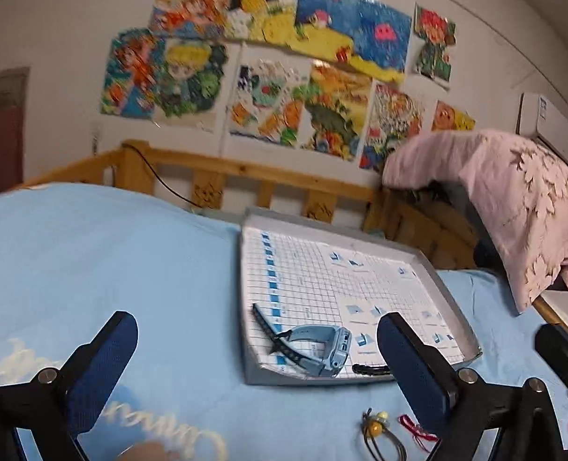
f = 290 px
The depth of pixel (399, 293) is 427 mm.
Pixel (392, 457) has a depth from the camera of 193 mm.
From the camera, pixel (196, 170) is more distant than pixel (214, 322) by 779 mm.
